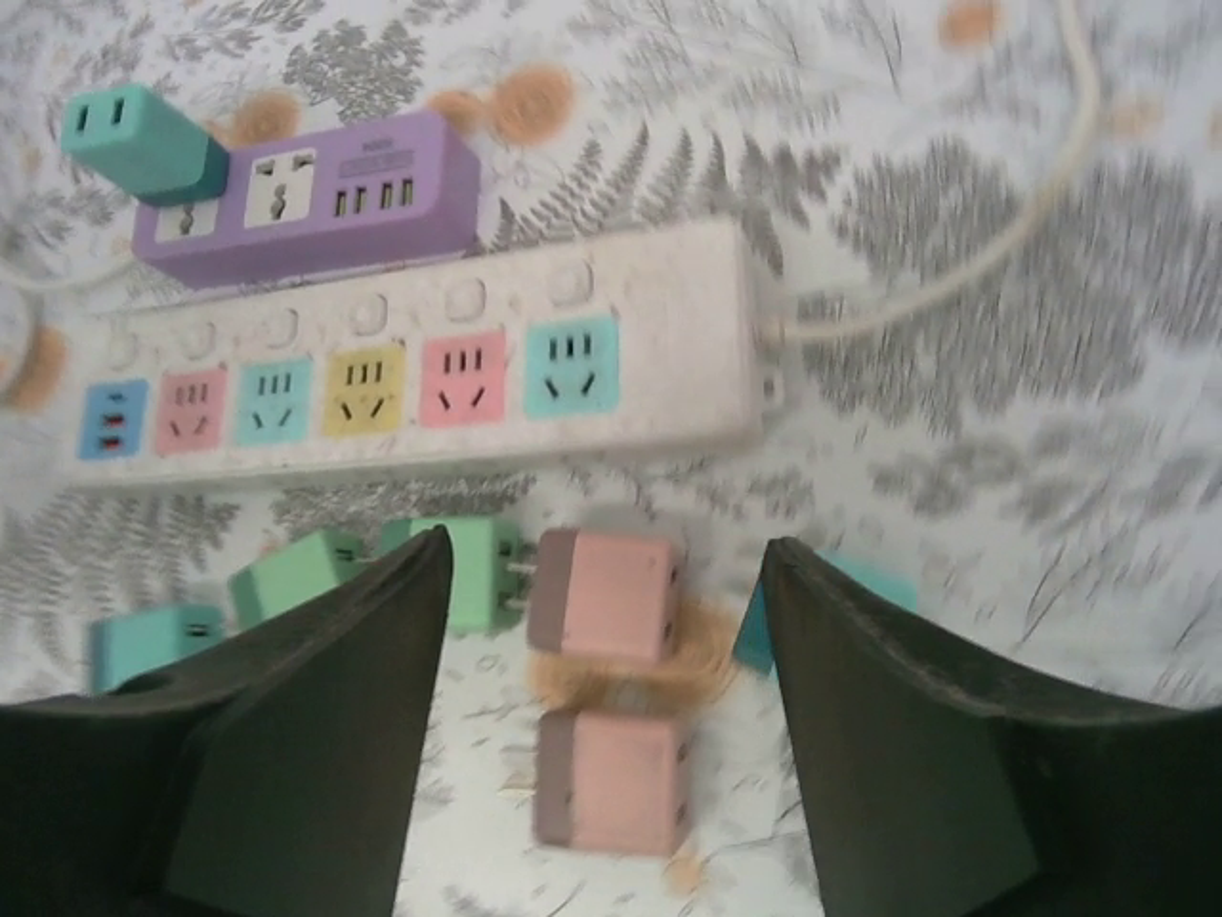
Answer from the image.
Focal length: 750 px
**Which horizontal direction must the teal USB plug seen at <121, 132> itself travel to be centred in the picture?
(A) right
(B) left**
(A) right

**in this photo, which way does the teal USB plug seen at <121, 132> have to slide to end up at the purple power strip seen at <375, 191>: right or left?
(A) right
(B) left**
(A) right

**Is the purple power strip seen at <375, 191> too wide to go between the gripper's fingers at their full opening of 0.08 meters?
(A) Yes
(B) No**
(B) No

